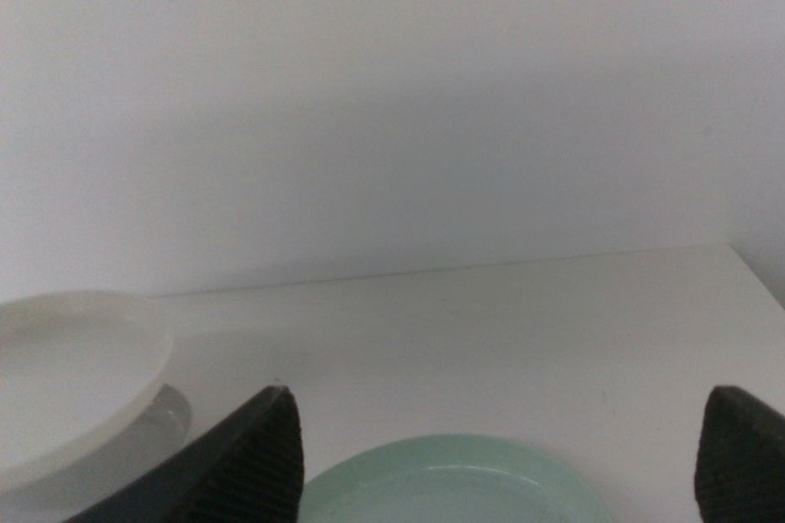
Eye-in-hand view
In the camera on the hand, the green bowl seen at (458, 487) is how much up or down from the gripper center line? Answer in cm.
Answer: down 17.7 centimetres
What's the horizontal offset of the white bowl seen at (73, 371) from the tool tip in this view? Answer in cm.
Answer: left 26.5 centimetres
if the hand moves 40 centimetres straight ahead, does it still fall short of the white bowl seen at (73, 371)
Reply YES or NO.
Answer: NO
